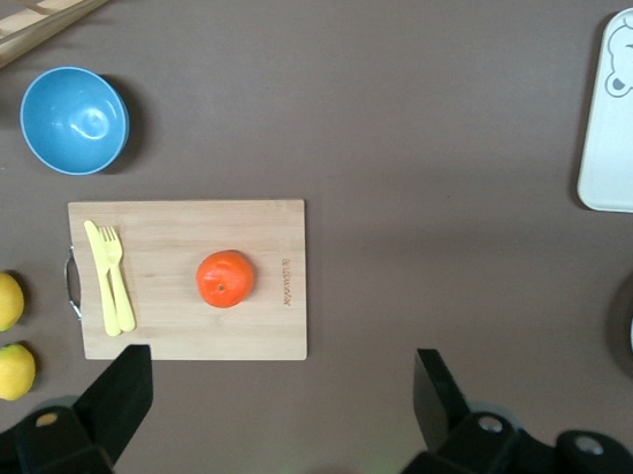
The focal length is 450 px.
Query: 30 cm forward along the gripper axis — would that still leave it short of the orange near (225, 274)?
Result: yes
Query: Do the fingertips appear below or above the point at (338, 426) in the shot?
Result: The fingertips appear above the point at (338, 426) in the shot.
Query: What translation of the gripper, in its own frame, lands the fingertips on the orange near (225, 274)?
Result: Move the gripper 10.2 cm to the left, 6.2 cm down and 40.4 cm forward.
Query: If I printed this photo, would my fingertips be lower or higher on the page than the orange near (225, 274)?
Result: The fingertips are lower in the photo.
